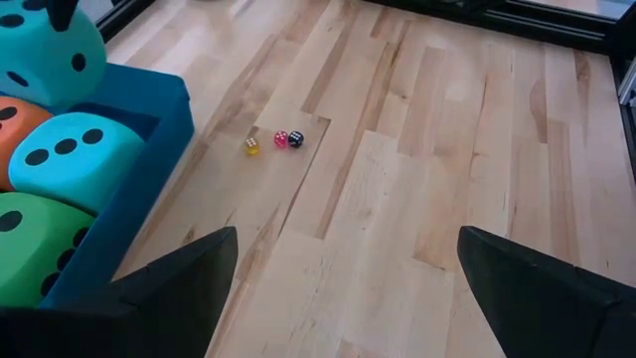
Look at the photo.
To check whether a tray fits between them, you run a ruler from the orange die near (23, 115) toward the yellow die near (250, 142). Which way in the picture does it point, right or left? Right
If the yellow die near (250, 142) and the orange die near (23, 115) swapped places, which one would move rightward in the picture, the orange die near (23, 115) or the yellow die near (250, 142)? The orange die
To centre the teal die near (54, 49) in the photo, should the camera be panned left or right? Left
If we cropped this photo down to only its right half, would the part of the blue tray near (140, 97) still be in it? No
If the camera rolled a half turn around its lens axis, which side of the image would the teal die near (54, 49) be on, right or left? Right
